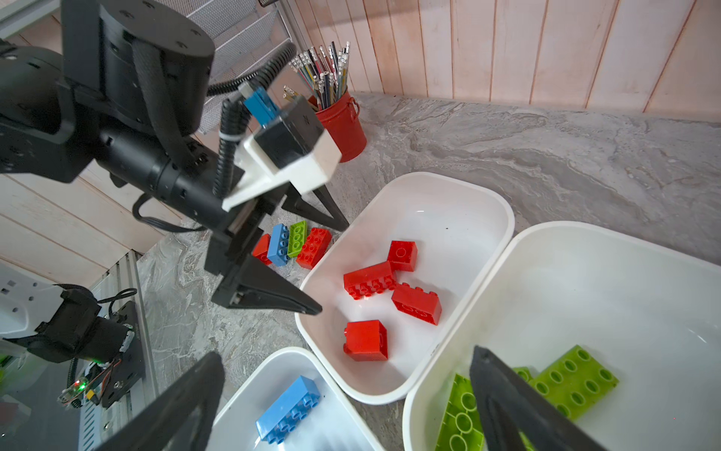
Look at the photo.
Looking at a see-through print of this image from the printed side, is the lime green brick at (574, 382) to the left or right of the blue brick at (279, 257)?
right

If a tool sweeps the lime green brick at (574, 382) leftward in the camera image, does the lime green brick at (574, 382) get closer to the blue brick at (279, 257)?
yes

Cutting a taut straight cable from the camera to each object, which object, the blue brick at (279, 257) or the lime green brick at (574, 382), gets the shorter cable?
the lime green brick

If I tell someone to run a cable straight from the camera to one object, which needs less cable, the lime green brick at (574, 382) or the blue brick at (279, 257)?
the lime green brick

